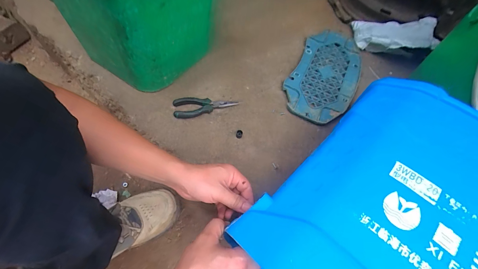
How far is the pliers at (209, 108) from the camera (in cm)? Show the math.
Edges: (173, 106), (236, 101)
Physical size across the view ≈ 15.5 cm
Apparent size = √((236 − 173)² + (106 − 101)²) = 63 px
Focal length ≈ 220 px
Distance = focal length × physical size / apparent size = 220 × 15.5 / 63 = 54.1 cm
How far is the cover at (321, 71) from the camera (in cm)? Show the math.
Edges: (344, 36), (303, 118)
Physical size across the view ≈ 26.2 cm
Apparent size = √((344 − 303)² + (118 − 36)²) = 92 px
Distance = focal length × physical size / apparent size = 220 × 26.2 / 92 = 62.7 cm
